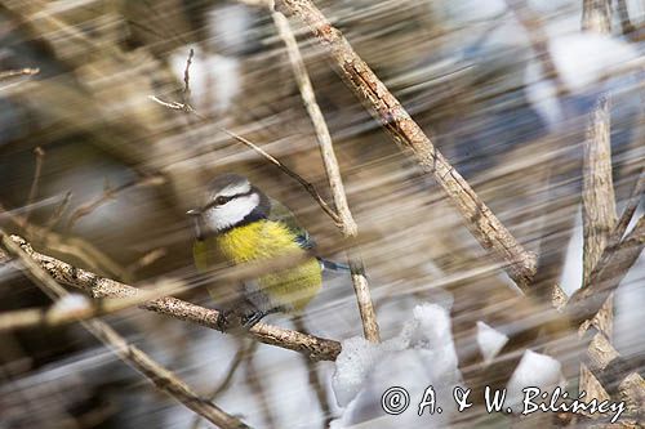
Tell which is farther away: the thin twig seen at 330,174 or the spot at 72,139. Probably the spot at 72,139.
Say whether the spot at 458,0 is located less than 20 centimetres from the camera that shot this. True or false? false
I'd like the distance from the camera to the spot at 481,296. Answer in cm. The depth is 47.5 centimetres.
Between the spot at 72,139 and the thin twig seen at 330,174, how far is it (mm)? About 192 millimetres.
